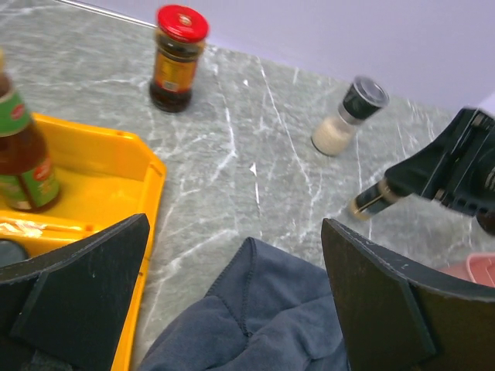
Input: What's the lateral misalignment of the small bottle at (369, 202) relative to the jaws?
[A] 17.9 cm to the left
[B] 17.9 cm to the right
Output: B
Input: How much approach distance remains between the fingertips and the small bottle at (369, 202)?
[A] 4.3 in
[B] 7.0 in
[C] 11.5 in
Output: B
